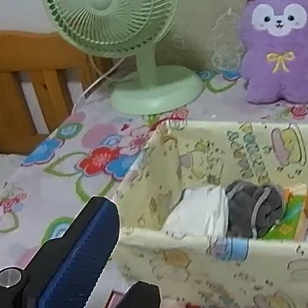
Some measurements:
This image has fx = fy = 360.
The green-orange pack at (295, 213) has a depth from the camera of 30.7 centimeters.
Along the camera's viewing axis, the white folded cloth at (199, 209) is 30.8 centimeters out.
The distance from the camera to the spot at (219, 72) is 69.3 centimeters.
